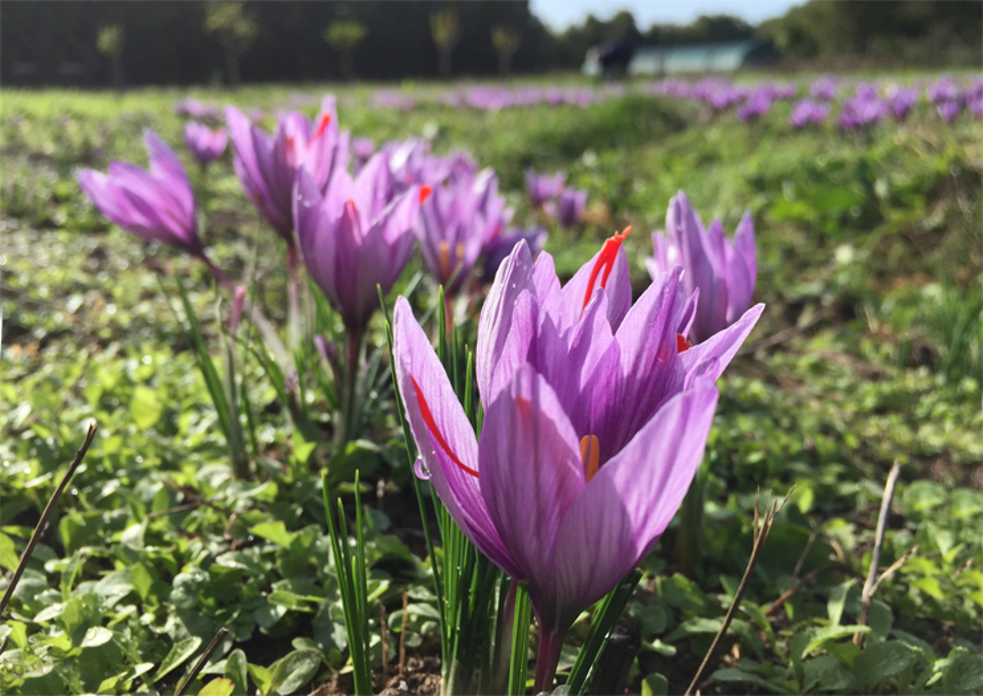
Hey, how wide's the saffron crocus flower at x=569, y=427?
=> approximately 44 mm
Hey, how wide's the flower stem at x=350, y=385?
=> approximately 3 mm
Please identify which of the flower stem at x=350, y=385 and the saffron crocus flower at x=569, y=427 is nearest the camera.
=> the saffron crocus flower
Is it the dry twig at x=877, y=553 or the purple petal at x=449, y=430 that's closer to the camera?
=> the purple petal
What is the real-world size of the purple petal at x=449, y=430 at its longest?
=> approximately 43 mm
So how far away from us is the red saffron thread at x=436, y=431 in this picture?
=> approximately 130 mm
